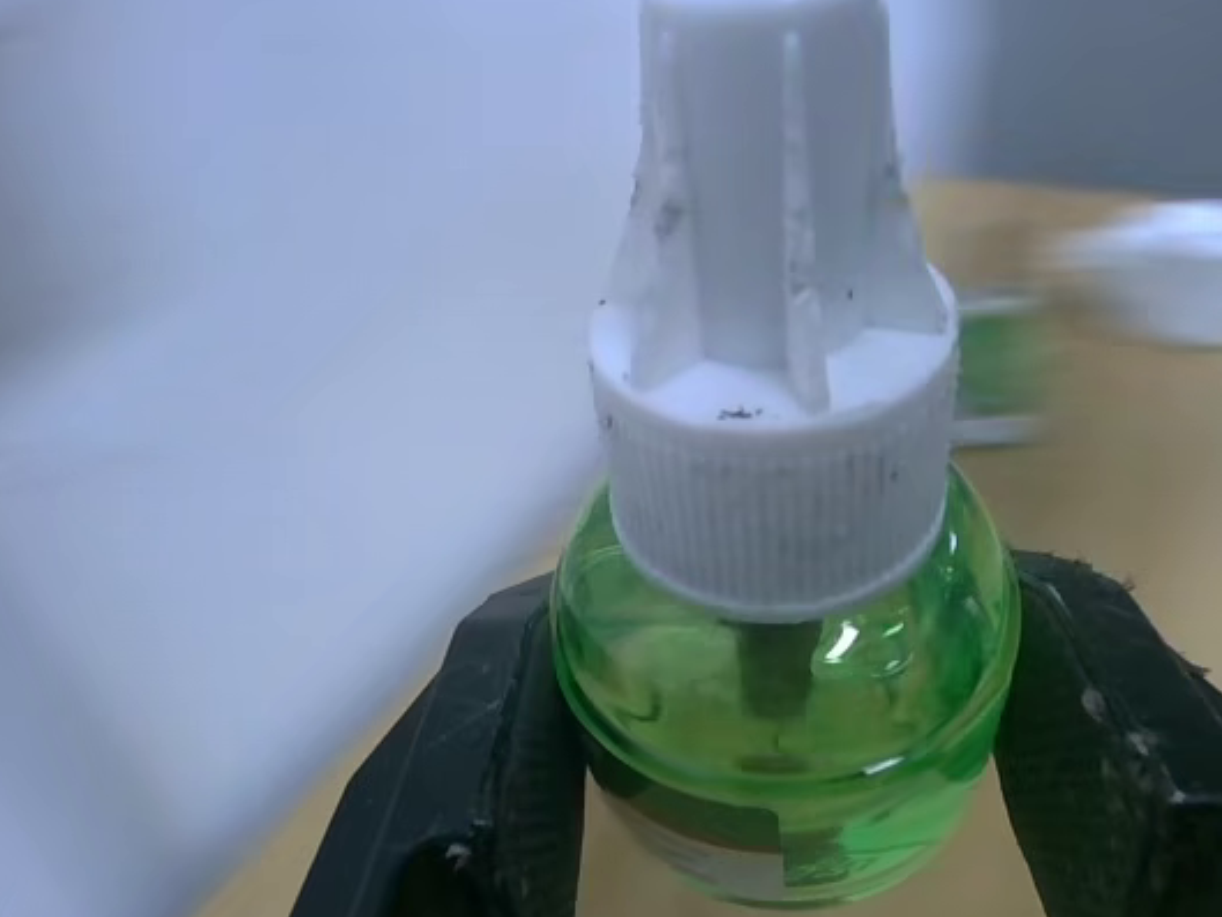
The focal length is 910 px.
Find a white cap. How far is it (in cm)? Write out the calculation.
Pixel: (775, 329)
Edges: (606, 299), (952, 299)
Span in the image = 952 - 606 = 346 px
Real span ≈ 2.4 cm
Distance from the camera = focal length * real span / span in the image = 910 * 2.4 / 346 = 6.3 cm
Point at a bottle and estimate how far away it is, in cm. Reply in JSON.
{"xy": [784, 601], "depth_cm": 6.4}
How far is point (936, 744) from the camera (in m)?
0.072
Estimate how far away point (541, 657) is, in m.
0.076
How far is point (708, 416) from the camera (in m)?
0.059
